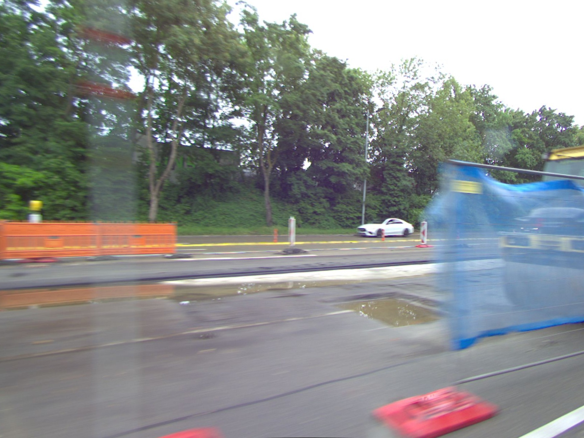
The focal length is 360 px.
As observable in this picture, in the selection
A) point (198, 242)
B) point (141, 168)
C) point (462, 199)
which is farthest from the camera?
point (141, 168)

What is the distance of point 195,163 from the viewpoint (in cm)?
2702

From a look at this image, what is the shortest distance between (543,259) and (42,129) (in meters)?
25.7

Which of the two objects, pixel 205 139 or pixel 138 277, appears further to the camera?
pixel 205 139

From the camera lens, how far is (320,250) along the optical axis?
565 inches

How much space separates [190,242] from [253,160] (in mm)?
20481

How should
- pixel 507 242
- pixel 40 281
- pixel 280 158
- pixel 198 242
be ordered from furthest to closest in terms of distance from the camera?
1. pixel 280 158
2. pixel 198 242
3. pixel 40 281
4. pixel 507 242

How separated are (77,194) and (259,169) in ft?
44.5

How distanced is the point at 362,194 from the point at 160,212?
16.0 meters

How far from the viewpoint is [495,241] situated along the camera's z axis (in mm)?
3449

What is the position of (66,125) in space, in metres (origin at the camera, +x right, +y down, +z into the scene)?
(-12.91, -5.16, 21.37)

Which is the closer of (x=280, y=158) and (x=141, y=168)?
(x=280, y=158)

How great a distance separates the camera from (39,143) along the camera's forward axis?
21223mm

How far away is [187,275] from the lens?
8625mm

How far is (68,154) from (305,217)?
52.4 ft

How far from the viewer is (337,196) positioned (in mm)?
29878

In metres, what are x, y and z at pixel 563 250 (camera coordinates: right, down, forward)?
(3.03, 0.34, 3.84)

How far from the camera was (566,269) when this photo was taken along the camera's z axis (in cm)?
391

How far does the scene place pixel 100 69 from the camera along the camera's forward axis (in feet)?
5.47

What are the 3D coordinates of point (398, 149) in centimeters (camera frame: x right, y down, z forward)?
(890, -560, 2958)

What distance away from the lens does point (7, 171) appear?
1904 cm

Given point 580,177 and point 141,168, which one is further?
point 141,168

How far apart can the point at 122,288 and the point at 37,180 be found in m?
14.2
